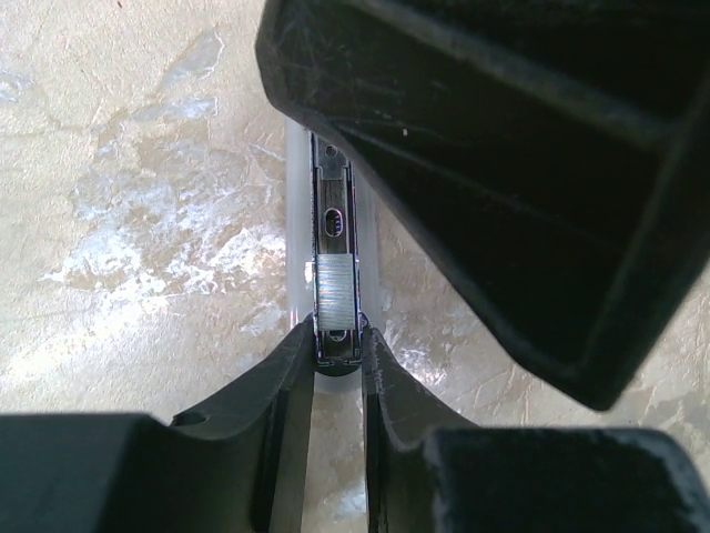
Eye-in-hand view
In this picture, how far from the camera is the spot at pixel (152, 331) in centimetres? 16.3
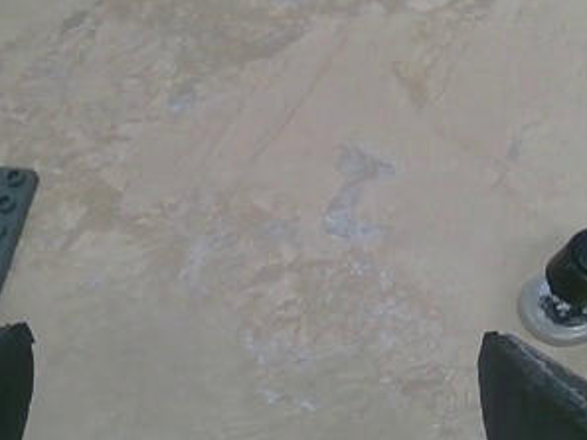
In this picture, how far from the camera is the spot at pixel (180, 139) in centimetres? 43.1
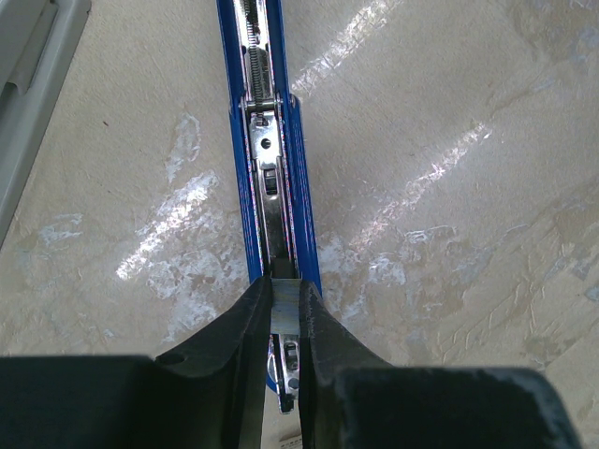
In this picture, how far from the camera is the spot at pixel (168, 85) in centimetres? 16.6
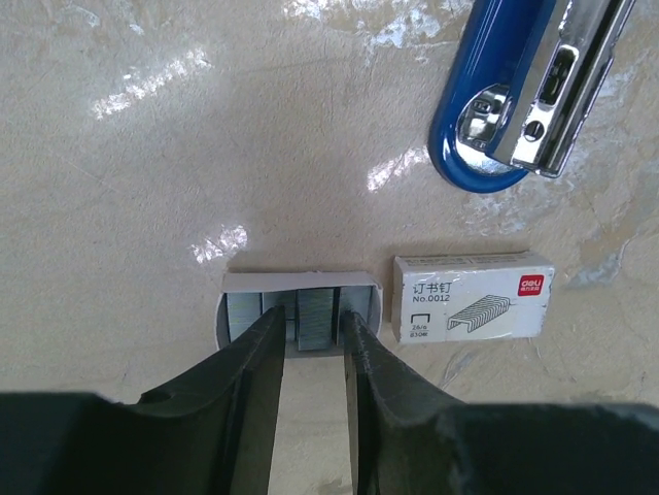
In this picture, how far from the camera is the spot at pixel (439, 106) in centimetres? 12.8
